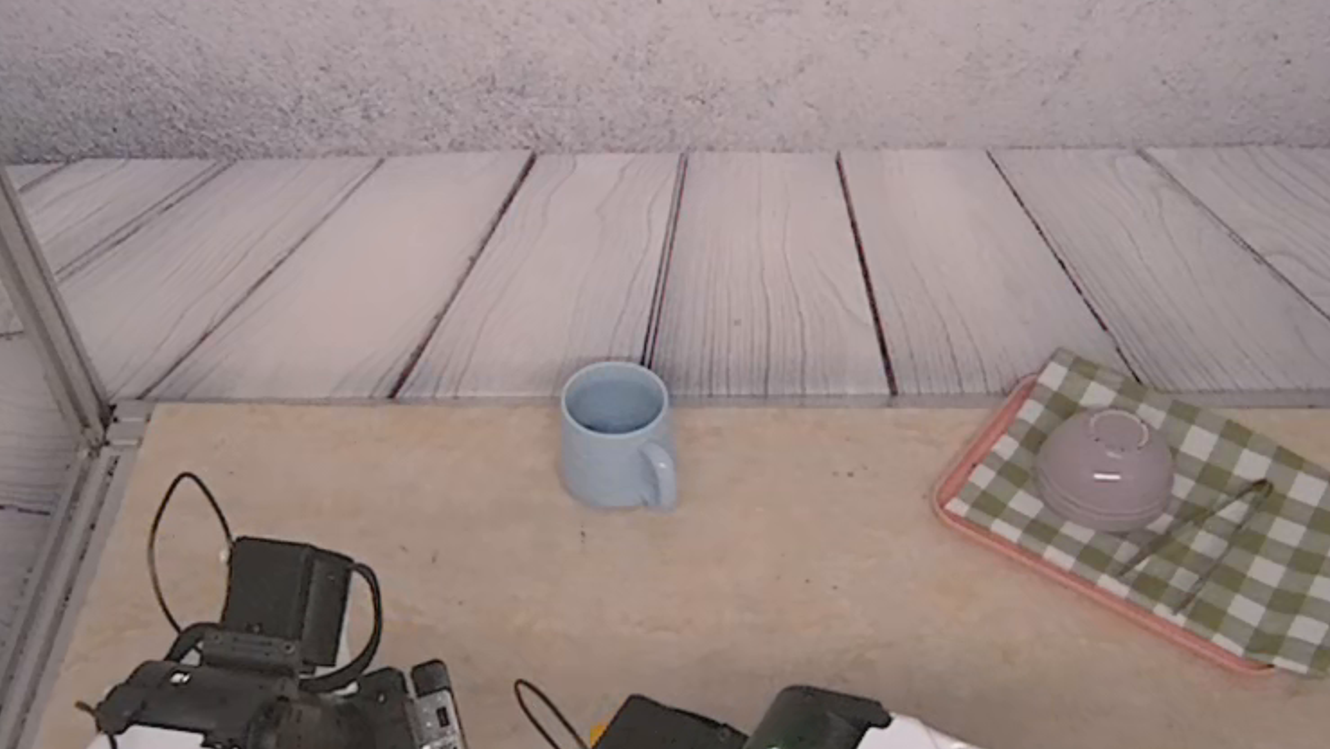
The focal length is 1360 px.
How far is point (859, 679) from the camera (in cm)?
104.7
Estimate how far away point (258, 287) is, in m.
1.182
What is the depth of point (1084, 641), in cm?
107.4
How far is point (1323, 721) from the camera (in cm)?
102.4
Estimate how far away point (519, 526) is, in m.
1.156
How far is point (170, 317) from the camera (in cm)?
120.3
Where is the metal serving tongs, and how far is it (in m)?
(1251, 494), 1.158 m
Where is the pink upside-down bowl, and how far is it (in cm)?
(1102, 470), 112.5 cm
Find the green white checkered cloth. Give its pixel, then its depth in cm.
(1260, 555), 111.4 cm
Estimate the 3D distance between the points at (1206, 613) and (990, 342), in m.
0.309
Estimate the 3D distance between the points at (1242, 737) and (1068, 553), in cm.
19.3
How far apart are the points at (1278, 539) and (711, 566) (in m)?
0.471
